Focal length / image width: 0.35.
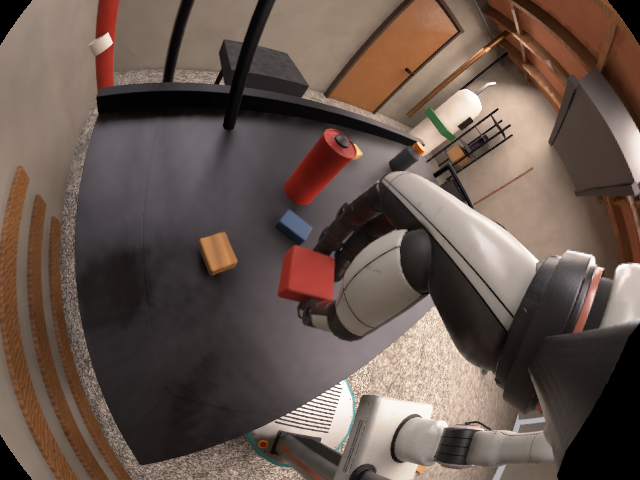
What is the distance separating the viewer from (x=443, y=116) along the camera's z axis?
9.861ft

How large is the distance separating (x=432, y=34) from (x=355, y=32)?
1.212 metres

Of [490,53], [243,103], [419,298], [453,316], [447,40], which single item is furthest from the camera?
[490,53]

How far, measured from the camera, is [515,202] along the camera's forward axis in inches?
127.68

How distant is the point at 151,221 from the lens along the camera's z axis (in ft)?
0.957

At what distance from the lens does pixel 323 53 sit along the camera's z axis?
2.166 metres

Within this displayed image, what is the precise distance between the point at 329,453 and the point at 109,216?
1.056m

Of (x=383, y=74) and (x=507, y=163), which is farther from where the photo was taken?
(x=507, y=163)

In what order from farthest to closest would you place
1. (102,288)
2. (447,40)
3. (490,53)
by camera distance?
(490,53) → (447,40) → (102,288)

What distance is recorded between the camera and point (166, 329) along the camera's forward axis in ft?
0.817

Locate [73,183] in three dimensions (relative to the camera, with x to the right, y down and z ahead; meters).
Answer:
(-1.608, -0.369, 0.799)

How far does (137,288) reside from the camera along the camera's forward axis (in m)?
0.246

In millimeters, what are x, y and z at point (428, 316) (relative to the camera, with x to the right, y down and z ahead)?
(1136, 801, 2085)

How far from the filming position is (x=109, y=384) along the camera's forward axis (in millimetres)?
164

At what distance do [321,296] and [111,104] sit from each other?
574 millimetres

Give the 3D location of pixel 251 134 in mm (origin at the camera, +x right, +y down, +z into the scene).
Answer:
(-163, -251, 480)

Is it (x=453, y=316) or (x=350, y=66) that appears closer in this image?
(x=453, y=316)

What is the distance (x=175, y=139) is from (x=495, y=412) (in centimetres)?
510.3

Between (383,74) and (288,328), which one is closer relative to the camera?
(288,328)

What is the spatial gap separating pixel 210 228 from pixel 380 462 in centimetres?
70.8

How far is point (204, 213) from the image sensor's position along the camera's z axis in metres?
0.350

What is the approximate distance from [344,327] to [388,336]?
0.389 meters

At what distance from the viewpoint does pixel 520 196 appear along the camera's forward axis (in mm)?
3134
